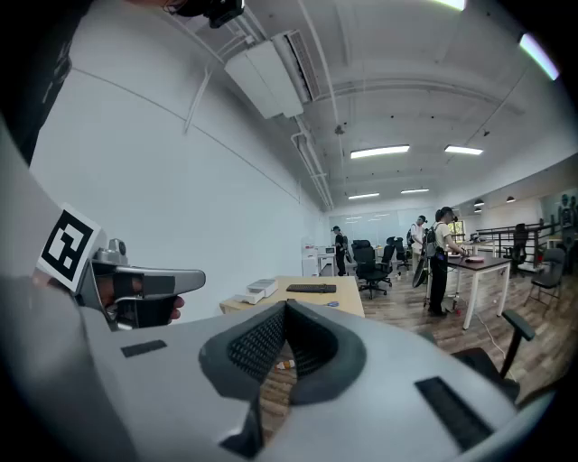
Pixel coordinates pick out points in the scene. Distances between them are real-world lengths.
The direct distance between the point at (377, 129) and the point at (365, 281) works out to 3.8 m.
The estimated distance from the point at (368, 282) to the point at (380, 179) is 4.0 m.
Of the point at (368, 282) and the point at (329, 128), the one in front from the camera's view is the point at (329, 128).
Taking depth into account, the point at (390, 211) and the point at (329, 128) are 4.3 m apart.
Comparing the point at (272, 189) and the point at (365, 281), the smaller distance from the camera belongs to the point at (272, 189).
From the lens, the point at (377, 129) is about 2.3 m away.
